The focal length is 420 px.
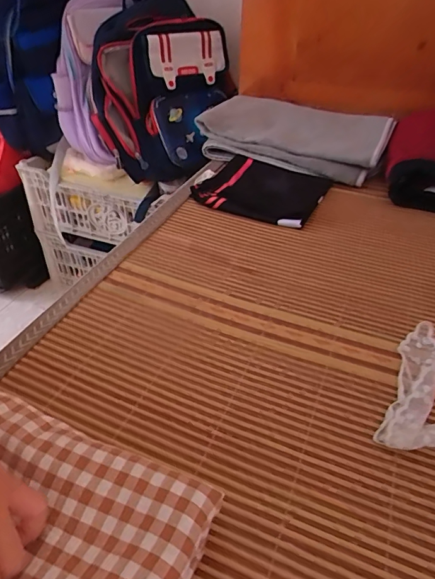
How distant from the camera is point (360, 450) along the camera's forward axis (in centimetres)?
35.4

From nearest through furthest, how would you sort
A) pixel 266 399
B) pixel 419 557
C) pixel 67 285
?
1. pixel 419 557
2. pixel 266 399
3. pixel 67 285

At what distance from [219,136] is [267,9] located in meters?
0.376

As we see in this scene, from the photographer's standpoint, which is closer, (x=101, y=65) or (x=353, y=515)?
(x=353, y=515)

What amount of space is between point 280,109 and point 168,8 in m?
0.402

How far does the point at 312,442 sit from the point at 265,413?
0.048 meters

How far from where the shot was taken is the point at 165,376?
414 millimetres

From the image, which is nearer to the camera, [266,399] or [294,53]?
[266,399]

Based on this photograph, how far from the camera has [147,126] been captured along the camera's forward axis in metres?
0.947

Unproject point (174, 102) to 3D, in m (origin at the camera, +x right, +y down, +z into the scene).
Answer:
(-0.098, -0.431, 0.966)

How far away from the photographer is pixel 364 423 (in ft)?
1.233

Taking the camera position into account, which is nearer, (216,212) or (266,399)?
(266,399)

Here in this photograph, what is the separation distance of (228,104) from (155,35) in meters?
0.213

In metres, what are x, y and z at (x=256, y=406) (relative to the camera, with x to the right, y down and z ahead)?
(0.036, 0.108, 0.389)

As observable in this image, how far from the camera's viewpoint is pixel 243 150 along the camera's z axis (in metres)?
0.796

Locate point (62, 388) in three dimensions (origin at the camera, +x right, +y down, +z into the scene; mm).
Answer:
(-147, 94, 396)

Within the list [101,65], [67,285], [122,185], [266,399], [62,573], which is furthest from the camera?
[67,285]

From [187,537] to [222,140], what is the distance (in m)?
0.720

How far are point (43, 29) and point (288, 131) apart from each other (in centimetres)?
72.2

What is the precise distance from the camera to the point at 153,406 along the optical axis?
386 mm

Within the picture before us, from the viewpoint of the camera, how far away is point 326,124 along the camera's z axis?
0.786 meters

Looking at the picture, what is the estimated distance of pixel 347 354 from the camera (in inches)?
17.39

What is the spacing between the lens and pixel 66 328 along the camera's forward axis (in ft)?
1.487
